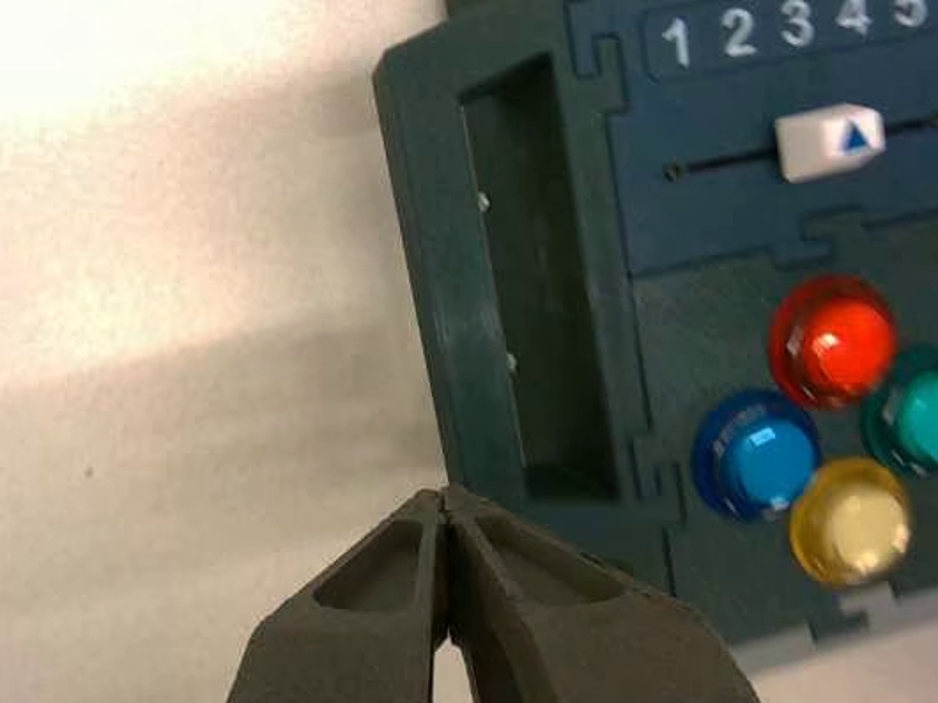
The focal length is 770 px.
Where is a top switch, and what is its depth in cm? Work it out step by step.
Pixel: (832, 139)
Endpoints: (824, 109), (838, 173)
Size in pixels = √((838 − 824)² + (173 − 109)²) = 66 px
Real size ≈ 1.4 cm
Distance = focal length × real size / size in pixels = 770 × 1.4 / 66 = 16.3 cm
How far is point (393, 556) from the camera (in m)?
0.11
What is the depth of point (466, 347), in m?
0.17
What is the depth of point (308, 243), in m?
0.25
